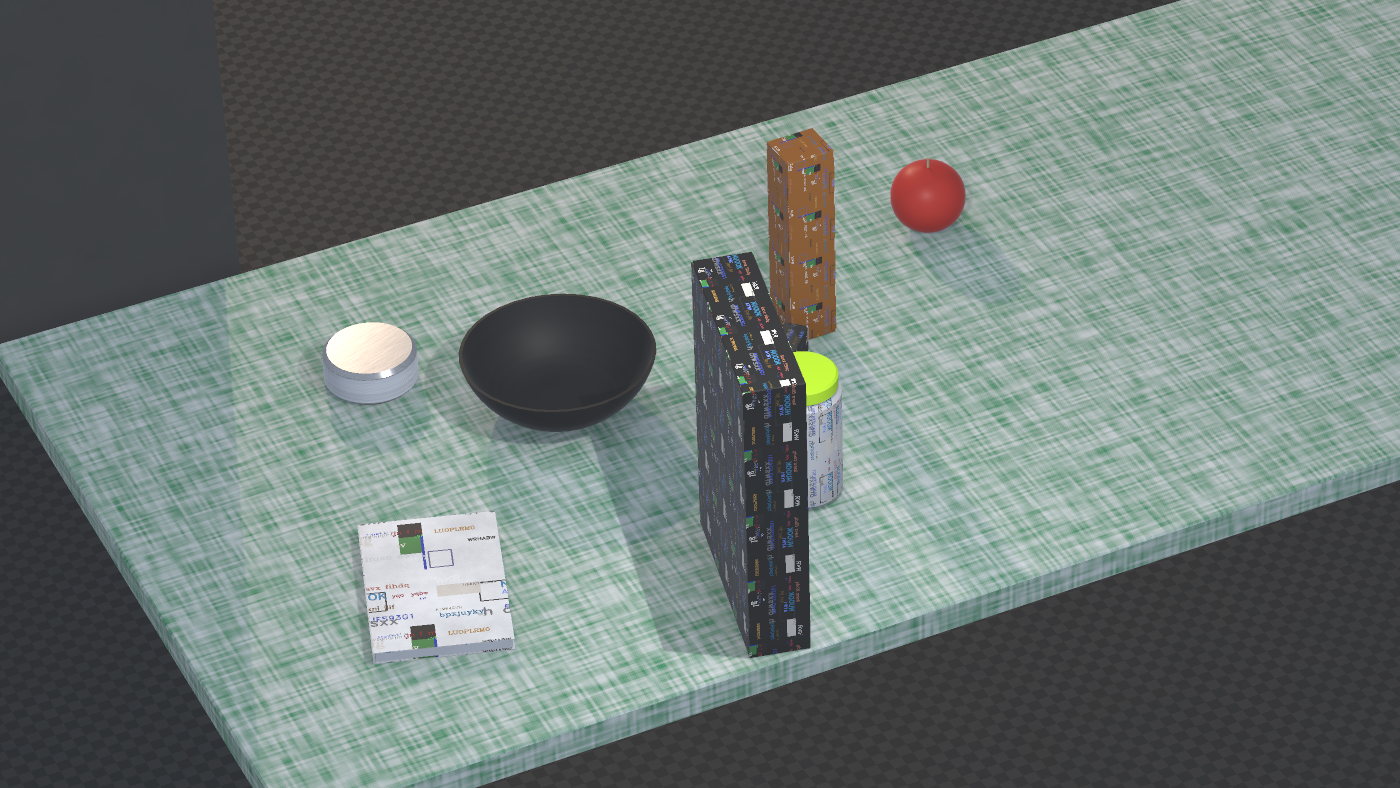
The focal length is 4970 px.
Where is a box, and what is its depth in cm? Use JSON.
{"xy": [752, 453], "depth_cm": 401.7}
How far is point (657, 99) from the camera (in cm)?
612.3
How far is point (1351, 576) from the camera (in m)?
5.351
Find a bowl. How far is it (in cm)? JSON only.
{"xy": [557, 360], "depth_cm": 447.0}
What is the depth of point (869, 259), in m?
4.597
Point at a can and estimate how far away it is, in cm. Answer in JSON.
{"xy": [370, 363], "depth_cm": 443.0}
